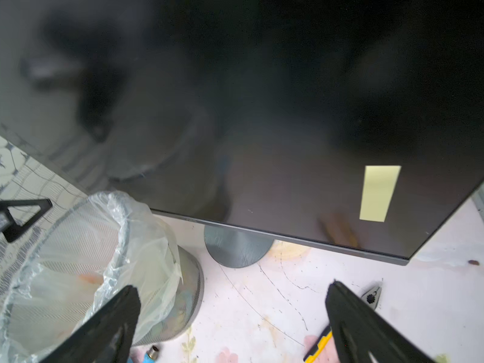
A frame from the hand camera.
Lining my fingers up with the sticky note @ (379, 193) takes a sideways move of 12 cm to the right.
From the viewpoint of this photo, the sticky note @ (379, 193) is 16 cm away.
